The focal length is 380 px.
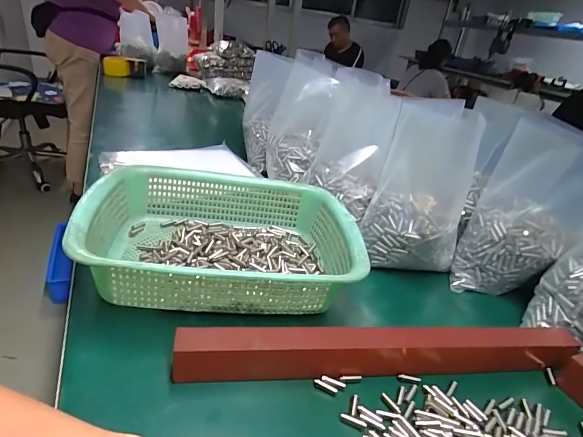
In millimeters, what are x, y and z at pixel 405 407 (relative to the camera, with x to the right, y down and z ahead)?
(98, 163, 326)

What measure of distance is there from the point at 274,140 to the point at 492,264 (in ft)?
1.326

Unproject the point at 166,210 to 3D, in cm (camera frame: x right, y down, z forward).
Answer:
(-17.1, -1.1, 51.7)

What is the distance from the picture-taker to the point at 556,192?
42.4 cm

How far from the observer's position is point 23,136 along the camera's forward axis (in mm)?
2079

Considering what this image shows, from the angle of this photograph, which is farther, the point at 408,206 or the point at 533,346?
the point at 408,206

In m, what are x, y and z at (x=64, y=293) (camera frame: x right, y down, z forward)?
(-0.845, 0.280, 1.404)

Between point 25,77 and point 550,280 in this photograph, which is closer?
point 550,280

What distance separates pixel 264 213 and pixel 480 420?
347 millimetres

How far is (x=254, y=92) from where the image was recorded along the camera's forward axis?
2.503ft

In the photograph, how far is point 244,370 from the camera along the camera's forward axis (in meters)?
0.320

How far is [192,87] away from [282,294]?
118.2cm

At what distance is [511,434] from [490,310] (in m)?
0.209

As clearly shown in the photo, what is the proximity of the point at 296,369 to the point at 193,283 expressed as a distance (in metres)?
0.122

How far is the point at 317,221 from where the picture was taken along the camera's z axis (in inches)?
20.81

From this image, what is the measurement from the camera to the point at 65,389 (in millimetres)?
282

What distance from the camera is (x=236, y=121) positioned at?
1.463m

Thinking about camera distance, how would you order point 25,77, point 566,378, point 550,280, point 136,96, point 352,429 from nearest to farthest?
point 352,429, point 566,378, point 550,280, point 136,96, point 25,77

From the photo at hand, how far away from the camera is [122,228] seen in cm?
46.8

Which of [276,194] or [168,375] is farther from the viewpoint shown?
[276,194]

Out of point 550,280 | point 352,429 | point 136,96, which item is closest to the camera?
point 352,429

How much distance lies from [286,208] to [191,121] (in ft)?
3.678

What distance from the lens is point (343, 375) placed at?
0.343m
